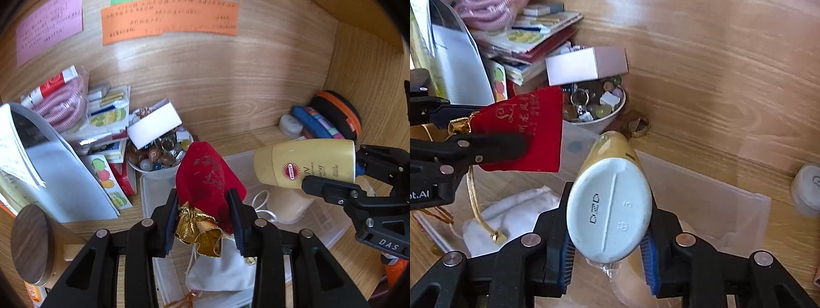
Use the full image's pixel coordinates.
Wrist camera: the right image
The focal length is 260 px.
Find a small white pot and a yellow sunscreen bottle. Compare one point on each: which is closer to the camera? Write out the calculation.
Small white pot: pixel (812, 189), depth ≈ 22.8 cm
Yellow sunscreen bottle: pixel (609, 206), depth ≈ 8.1 cm
Depths: 8.1 < 22.8
Answer: yellow sunscreen bottle
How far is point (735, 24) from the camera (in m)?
0.231
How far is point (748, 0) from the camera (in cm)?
21.0
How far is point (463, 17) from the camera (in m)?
0.277
